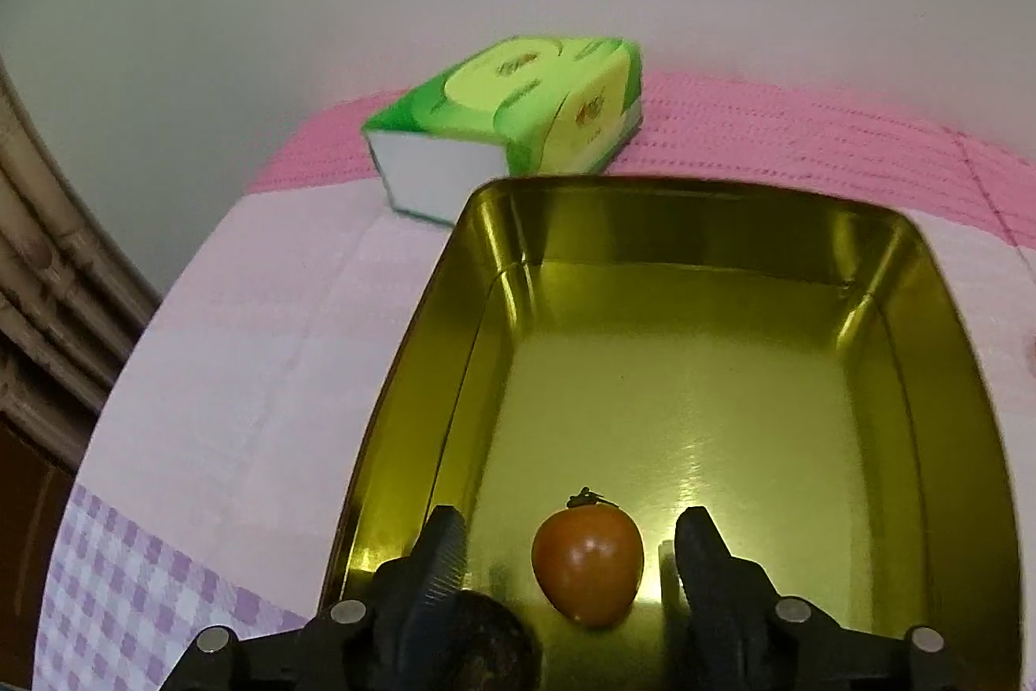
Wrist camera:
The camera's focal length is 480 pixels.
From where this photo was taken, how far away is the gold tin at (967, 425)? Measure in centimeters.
The picture puts the gold tin at (967, 425) at a depth of 11.4 centimeters.
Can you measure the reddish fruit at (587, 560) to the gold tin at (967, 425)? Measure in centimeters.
Measured in 3D, the distance from the reddish fruit at (587, 560) to the gold tin at (967, 425) is 12.4 centimeters.
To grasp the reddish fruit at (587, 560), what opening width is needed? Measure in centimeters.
Edge to edge, the reddish fruit at (587, 560) spans 3.0 centimeters.
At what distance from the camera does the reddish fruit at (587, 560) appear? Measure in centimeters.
The reddish fruit at (587, 560) is at a depth of 12.0 centimeters.
